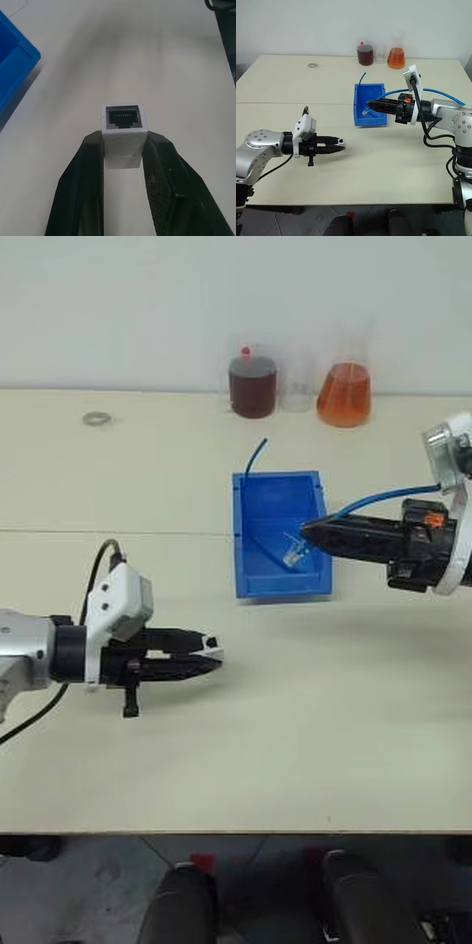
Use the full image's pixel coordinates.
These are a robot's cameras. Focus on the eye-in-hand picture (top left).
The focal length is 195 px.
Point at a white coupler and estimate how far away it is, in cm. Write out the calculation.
Pixel: (122, 132)
Edge pixels: (102, 137), (146, 135)
Apparent size = √((146 − 102)² + (137 − 135)²) = 44 px
Actual size ≈ 2.0 cm
Depth = focal length × actual size ÷ apparent size = 195 × 2.0 ÷ 44 = 8.9 cm
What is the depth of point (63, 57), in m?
0.29
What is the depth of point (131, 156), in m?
0.10
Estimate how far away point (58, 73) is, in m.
0.27
